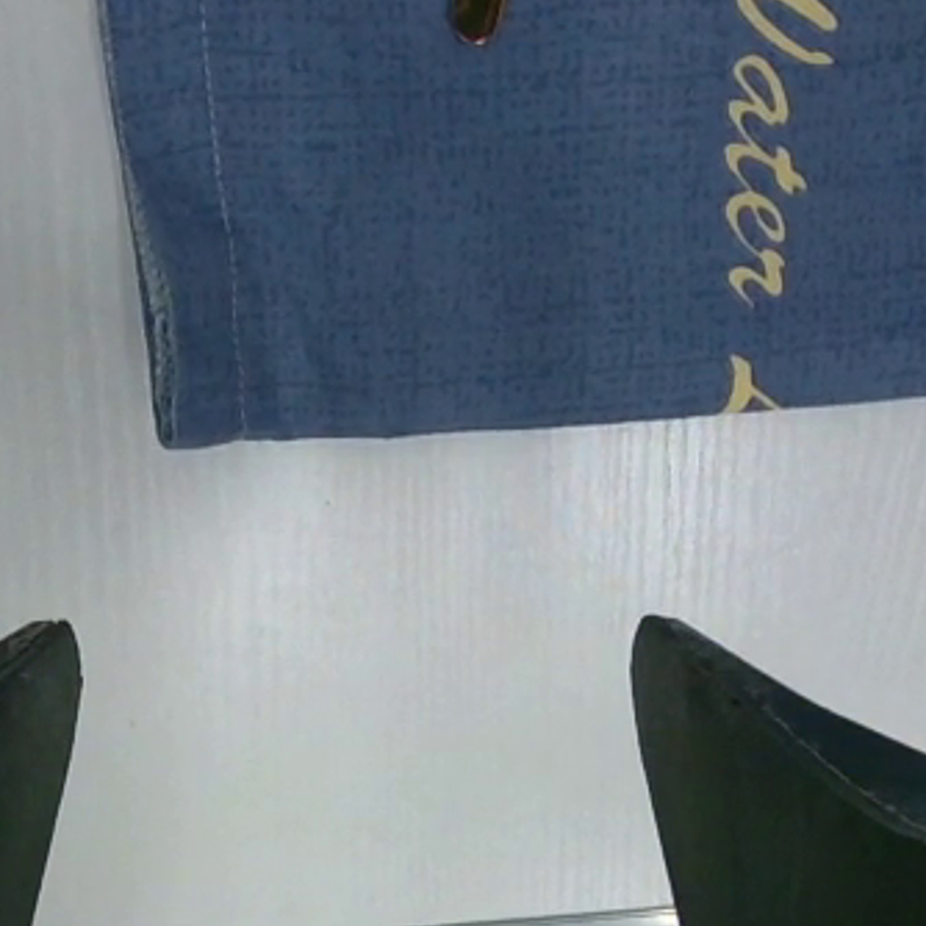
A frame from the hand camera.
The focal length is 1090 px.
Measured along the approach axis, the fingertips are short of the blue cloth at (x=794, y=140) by 13.7 centimeters.
